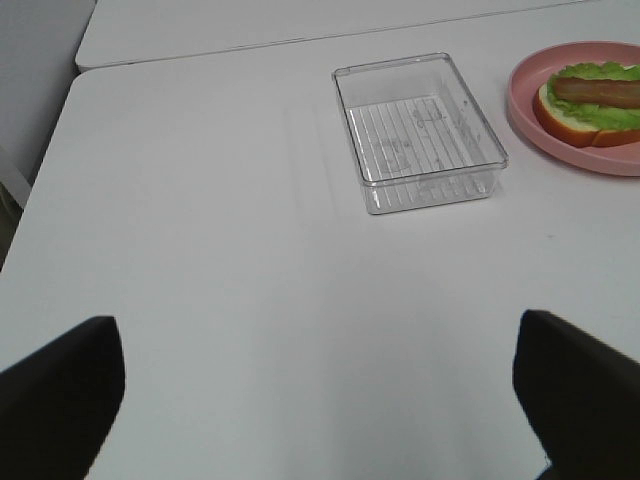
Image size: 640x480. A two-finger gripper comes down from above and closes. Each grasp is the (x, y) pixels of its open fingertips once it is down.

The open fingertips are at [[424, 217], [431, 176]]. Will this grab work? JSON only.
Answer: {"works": true}

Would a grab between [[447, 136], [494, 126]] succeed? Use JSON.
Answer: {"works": true}

